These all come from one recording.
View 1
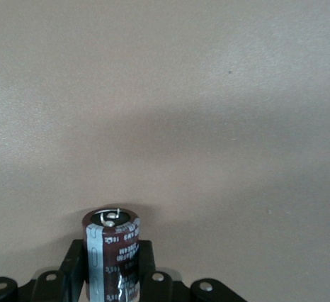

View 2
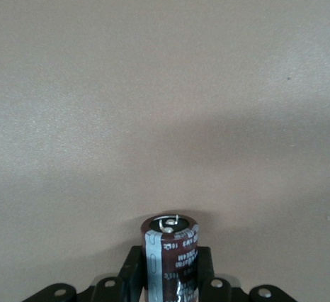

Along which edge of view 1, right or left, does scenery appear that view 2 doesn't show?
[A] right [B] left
A
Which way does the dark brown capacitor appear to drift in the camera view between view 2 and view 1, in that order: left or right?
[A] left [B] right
A
